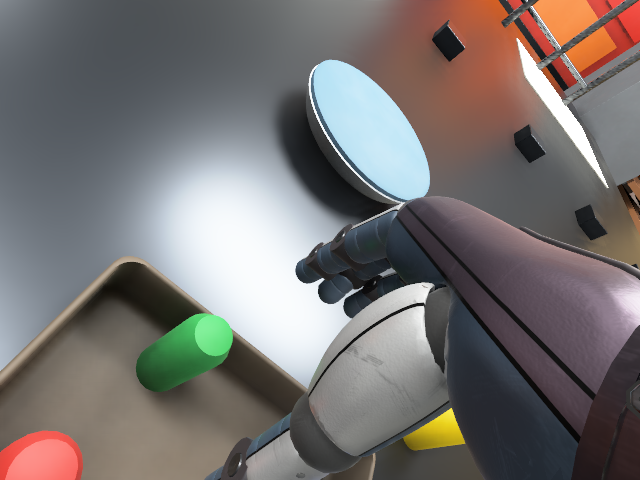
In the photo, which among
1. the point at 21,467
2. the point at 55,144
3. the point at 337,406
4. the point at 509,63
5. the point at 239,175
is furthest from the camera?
the point at 509,63

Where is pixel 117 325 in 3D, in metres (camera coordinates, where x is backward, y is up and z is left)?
(-0.185, -0.039, 0.092)

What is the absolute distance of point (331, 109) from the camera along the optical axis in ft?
1.108

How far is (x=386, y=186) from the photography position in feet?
1.126

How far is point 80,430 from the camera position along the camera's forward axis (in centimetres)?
15.8

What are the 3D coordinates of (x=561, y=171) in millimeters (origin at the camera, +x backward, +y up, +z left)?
(-1170, 198, -699)

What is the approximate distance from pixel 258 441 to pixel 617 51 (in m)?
4.221

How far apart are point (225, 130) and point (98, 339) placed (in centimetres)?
17.4

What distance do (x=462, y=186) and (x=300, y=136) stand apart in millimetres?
307

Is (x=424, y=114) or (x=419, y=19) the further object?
(x=419, y=19)

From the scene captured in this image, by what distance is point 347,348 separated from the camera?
0.082 metres

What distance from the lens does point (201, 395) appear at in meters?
0.196

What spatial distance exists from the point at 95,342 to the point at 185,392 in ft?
0.152

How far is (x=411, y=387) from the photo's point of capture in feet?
0.243

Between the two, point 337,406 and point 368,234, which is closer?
point 337,406

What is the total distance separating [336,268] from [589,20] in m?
4.019

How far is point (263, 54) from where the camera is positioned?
0.378 meters

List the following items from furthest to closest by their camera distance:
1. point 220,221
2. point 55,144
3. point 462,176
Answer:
point 462,176, point 220,221, point 55,144

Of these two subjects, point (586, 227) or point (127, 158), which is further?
point (586, 227)

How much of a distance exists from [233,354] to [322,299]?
52mm

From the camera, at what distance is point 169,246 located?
0.733ft

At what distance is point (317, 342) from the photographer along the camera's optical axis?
0.264 m

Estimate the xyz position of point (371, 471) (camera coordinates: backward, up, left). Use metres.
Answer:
(-0.202, -0.116, -0.026)
